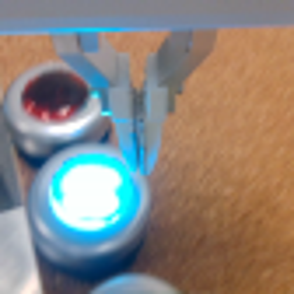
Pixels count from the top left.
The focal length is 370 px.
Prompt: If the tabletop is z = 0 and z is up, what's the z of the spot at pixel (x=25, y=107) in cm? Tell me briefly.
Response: It's 4.0 cm up.

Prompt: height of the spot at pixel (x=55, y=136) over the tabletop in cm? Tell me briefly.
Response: It's 3.5 cm up.

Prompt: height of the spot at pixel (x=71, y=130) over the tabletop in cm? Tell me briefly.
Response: Its height is 3.6 cm.

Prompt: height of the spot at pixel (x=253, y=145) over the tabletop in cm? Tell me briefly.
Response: Its height is 0.0 cm.

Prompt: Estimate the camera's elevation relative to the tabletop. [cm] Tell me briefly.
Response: It's 22.0 cm up.

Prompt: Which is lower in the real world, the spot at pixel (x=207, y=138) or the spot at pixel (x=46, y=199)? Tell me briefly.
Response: It's the spot at pixel (x=207, y=138).

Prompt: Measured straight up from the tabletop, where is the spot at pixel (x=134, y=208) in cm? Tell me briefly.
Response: Its height is 3.7 cm.

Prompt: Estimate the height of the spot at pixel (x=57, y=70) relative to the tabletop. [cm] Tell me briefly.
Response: It's 4.2 cm up.

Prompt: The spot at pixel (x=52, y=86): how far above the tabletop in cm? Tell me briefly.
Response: Its height is 4.2 cm.

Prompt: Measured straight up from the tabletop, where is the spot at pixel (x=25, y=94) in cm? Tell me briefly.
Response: It's 4.1 cm up.

